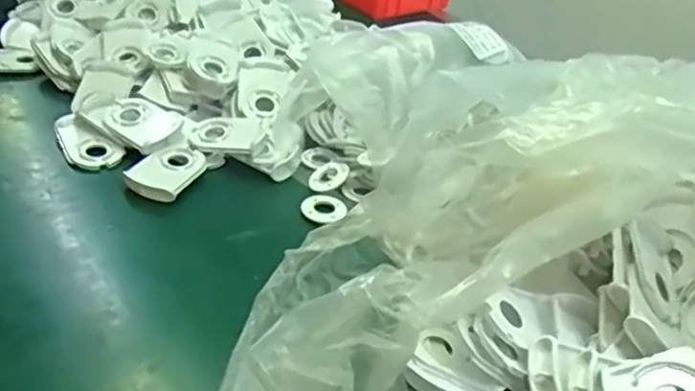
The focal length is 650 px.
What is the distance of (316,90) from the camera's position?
72.3cm

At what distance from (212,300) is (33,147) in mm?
292

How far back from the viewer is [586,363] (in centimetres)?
44.5

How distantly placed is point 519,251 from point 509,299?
2.45 inches

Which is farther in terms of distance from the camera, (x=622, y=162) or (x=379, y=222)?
(x=379, y=222)

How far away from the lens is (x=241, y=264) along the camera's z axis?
574 mm

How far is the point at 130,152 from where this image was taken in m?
0.690

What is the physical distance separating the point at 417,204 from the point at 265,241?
16.4 centimetres

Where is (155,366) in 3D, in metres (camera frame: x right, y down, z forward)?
(-0.139, 0.124, 0.471)

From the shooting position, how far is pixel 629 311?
45.5 cm

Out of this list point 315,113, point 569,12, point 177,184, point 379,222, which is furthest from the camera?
point 569,12

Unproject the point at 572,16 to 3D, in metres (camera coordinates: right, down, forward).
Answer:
(0.742, -0.588, 2.144)

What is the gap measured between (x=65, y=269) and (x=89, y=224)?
2.76 inches

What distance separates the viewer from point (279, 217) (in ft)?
2.125

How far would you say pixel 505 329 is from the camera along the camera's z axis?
0.470 meters

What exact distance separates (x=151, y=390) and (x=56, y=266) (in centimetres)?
15.2

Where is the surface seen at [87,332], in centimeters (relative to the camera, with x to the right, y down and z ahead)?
(-19.4, 10.2, 48.5)

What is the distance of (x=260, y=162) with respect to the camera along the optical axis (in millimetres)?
691

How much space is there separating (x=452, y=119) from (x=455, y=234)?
0.118m

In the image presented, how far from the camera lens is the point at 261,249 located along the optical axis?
598 millimetres

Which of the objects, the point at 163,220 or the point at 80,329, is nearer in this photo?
the point at 80,329

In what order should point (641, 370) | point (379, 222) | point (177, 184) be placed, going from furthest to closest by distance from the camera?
point (177, 184) > point (379, 222) > point (641, 370)

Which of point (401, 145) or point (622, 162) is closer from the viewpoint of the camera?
point (622, 162)
